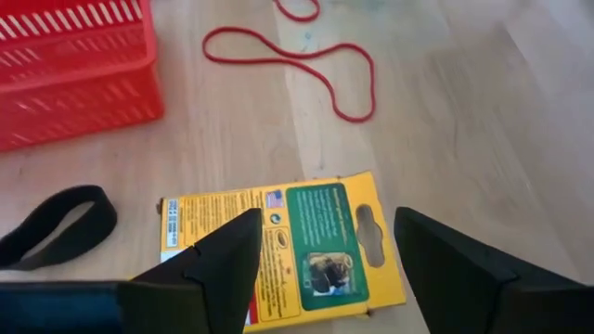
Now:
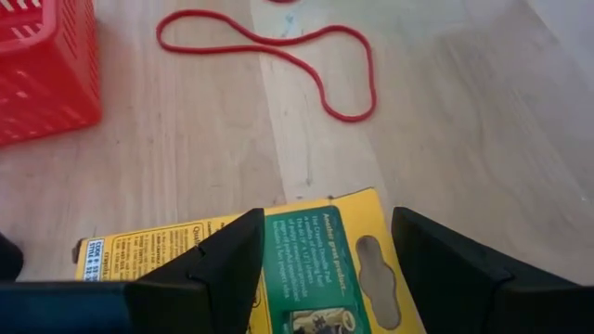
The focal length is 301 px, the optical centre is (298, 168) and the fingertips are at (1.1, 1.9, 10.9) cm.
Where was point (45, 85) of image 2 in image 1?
[137, 91]
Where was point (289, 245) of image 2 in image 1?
[308, 208]
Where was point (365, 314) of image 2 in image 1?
[359, 256]
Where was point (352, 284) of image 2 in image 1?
[351, 237]
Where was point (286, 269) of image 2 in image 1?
[305, 225]
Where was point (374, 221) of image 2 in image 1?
[369, 194]
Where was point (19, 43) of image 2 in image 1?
[131, 65]
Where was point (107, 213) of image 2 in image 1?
[173, 182]
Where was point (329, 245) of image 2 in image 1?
[336, 210]
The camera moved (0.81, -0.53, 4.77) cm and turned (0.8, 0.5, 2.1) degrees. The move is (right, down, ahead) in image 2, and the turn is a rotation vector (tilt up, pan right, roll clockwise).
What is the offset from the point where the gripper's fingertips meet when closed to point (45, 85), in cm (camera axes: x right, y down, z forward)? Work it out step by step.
Same point in image 1: (137, 91)
Lens distortion: small
With the camera's turn undone = (137, 91) rotated by (-0.8, -0.5, -2.1) degrees = (132, 101)
Shift in x = 132 - 45 = 87 px
Pixels from centre = 132 - 298 = -166 px
Depth = (focal length * move right - pixels from centre * move ahead) / shift = (301 * 0.81 - (-166) * 4.77) / 87 = (243.81 - (-791.82)) / 87 = 1035.63 / 87 = 11.9 cm
Right of the camera = (x - centre x) * depth / focal length = (45 - 298) * 11.9 / 301 = -10.0 cm
Down from the camera = (y - centre y) * depth / focal length = (85 - 168) * 11.9 / 301 = -3.3 cm
Offset = (right, down, depth) - fingertips = (-10.0, -3.3, 11.9) - (1.1, 1.9, 10.9) = (-11.1, -5.2, 1.0) cm
Would the fingertips close on that exact spot? no
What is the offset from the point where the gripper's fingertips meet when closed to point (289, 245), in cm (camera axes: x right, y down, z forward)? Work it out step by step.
Same point in image 1: (308, 208)
Lens distortion: small
With the camera's turn undone = (308, 208) rotated by (-0.8, -0.5, -2.1) degrees = (307, 212)
Shift in y = 212 - 245 = -33 px
Pixels from centre = 212 - 168 = 44 px
Depth = (focal length * move down - pixels from centre * move ahead) / shift = (301 * (-0.53) - 44 * 4.77) / (-33) = (-159.53 - 209.88) / (-33) = -369.41 / (-33) = 11.2 cm
Right of the camera = (x - centre x) * depth / focal length = (289 - 298) * 11.2 / 301 = -0.3 cm
Down from the camera = (y - centre y) * depth / focal length = (245 - 168) * 11.2 / 301 = 2.9 cm
Offset = (right, down, depth) - fingertips = (-0.3, 2.9, 11.2) - (1.1, 1.9, 10.9) = (-1.4, 1.0, 0.3) cm
Would the fingertips close on that exact spot? maybe
